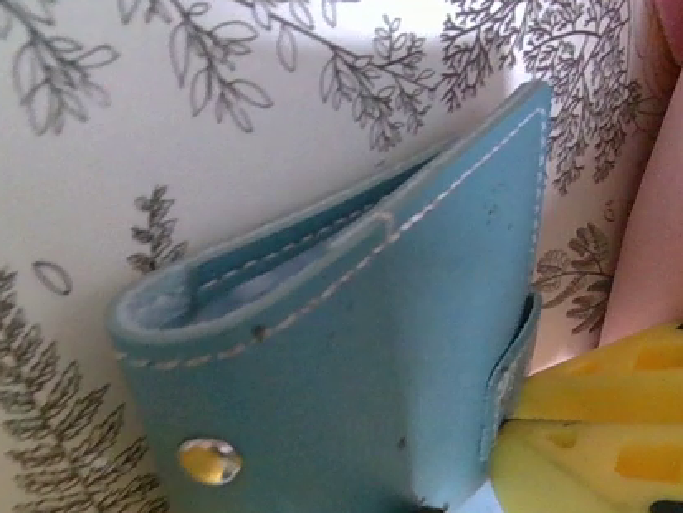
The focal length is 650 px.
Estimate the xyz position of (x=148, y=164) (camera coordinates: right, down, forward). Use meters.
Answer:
(-0.023, -0.011, 0.075)

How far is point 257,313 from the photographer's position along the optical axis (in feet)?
0.205

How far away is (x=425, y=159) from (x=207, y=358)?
0.051 meters

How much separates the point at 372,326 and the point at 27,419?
0.042m

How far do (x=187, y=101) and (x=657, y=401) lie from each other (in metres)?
0.098

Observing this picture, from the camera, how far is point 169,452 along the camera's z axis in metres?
0.070

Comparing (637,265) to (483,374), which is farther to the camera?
(637,265)

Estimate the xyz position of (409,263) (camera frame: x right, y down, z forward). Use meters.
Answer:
(0.008, 0.001, 0.078)

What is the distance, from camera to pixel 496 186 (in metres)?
0.092

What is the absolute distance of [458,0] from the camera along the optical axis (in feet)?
0.340

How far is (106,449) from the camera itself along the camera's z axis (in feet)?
0.262

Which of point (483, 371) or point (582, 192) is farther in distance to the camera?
point (582, 192)

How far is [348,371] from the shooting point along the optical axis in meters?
0.073

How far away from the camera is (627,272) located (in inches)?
6.20

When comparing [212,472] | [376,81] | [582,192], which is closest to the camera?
[212,472]

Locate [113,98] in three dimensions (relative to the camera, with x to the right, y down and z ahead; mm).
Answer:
(-25, -17, 70)

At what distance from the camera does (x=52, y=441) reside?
74mm

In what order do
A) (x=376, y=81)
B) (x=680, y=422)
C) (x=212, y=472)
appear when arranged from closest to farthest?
(x=212, y=472), (x=376, y=81), (x=680, y=422)

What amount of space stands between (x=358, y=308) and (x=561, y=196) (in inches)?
3.28

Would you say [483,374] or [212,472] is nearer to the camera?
[212,472]

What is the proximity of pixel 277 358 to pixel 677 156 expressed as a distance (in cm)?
11.4

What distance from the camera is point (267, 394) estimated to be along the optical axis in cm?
6.6
